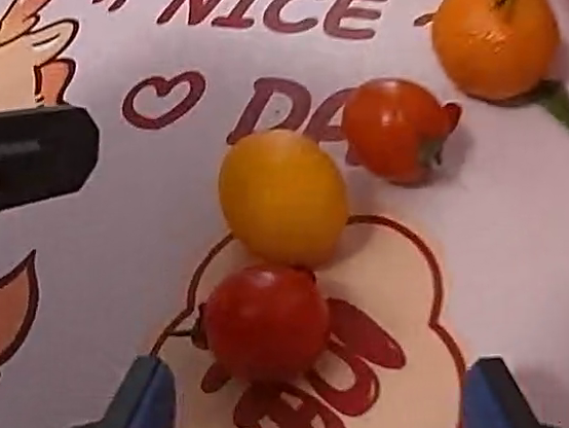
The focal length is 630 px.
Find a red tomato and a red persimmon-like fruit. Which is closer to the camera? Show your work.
Red tomato: at (265, 321), depth ≈ 13.4 cm
Red persimmon-like fruit: at (399, 129), depth ≈ 16.3 cm
Depths: 13.4 < 16.3
Closer to the camera: red tomato
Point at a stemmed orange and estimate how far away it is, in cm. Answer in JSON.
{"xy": [495, 37], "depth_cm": 16.9}
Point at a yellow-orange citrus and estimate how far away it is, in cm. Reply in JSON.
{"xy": [281, 199], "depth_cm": 15.1}
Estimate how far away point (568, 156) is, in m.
0.18
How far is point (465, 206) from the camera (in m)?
0.17
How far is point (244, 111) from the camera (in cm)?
20.5
